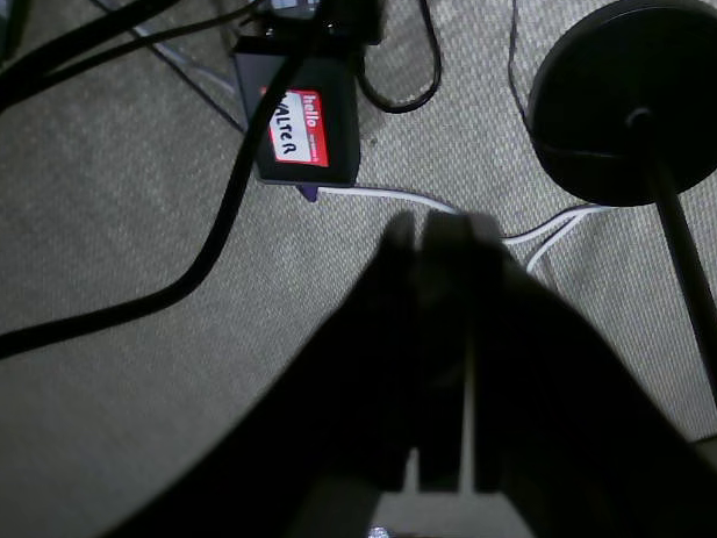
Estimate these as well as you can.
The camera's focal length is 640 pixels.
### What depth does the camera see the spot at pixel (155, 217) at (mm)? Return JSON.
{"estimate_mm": 798}

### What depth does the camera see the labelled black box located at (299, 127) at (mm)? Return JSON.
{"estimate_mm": 572}

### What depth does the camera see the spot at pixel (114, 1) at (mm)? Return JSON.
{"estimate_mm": 617}

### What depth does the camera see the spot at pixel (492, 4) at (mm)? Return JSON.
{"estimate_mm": 567}

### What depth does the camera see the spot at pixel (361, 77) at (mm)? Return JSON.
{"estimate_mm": 630}

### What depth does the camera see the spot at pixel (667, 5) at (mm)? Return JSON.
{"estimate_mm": 530}

